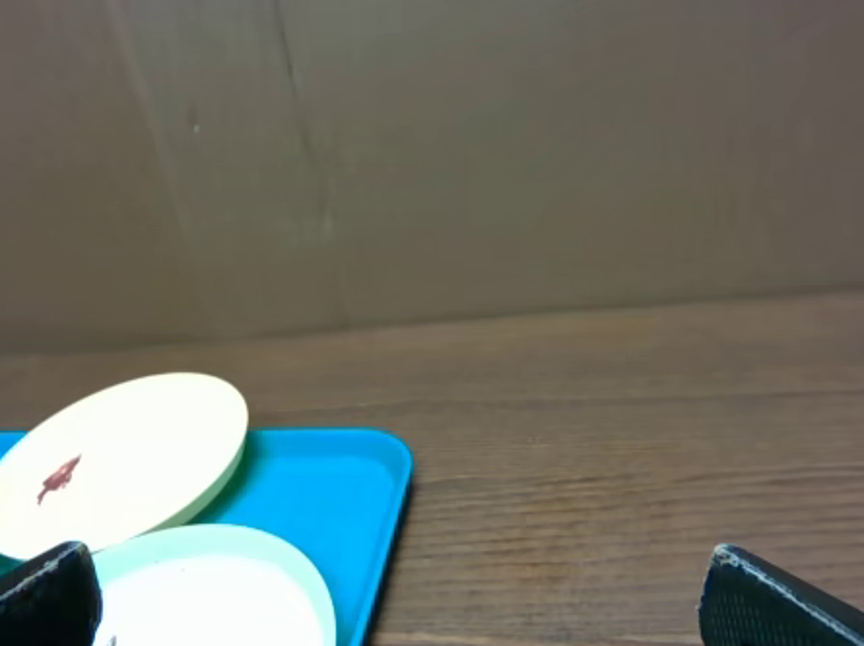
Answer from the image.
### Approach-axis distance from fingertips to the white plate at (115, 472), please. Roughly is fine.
Around 31 cm

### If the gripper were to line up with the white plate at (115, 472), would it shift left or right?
Left

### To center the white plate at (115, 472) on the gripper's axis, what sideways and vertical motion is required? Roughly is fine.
Left: 21 cm and down: 20 cm

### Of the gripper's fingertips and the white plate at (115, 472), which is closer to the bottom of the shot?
The gripper's fingertips

